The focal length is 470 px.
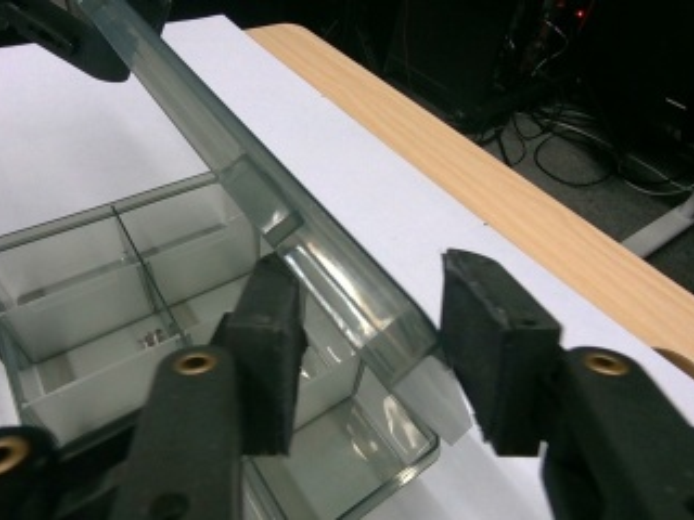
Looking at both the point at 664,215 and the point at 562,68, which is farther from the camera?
the point at 562,68

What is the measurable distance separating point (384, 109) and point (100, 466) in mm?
445

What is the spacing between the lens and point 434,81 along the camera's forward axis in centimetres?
154.4

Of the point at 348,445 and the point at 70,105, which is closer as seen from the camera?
the point at 348,445

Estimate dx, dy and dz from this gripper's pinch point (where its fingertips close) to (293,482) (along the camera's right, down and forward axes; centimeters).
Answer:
(-2.8, 8.6, 8.6)

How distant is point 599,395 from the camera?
6.3 centimetres

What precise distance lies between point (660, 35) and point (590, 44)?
0.762 ft

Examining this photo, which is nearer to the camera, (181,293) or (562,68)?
(181,293)

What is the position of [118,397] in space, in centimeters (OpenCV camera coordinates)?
(-9.9, 6.0, 20.0)

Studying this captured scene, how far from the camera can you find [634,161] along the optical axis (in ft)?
5.177

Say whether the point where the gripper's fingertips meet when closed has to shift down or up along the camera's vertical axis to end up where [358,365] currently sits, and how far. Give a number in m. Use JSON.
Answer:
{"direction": "down", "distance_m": 0.040}

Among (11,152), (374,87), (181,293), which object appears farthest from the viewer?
(374,87)

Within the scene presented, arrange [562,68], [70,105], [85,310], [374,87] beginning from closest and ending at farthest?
1. [85,310]
2. [70,105]
3. [374,87]
4. [562,68]

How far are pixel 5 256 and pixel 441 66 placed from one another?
58.66 inches

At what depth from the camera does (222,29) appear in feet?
1.640

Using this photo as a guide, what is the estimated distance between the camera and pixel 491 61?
4.665 feet

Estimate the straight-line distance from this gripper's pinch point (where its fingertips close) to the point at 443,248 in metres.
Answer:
0.210

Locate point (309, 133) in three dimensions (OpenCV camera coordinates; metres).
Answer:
(-0.031, -0.104, 0.387)

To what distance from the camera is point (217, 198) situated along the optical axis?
27.8cm

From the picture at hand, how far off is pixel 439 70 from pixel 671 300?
1.338m

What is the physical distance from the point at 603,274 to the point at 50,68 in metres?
0.490

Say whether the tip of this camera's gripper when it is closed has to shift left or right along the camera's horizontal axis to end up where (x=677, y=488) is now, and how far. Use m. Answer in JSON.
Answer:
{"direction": "right", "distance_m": 0.028}

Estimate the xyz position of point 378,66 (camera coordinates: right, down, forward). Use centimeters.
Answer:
(10.2, -63.5, 154.0)

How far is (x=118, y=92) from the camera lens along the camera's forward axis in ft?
1.300

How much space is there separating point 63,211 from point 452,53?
1.403 m

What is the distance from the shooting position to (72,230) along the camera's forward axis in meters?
0.240

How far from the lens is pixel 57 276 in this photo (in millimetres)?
246
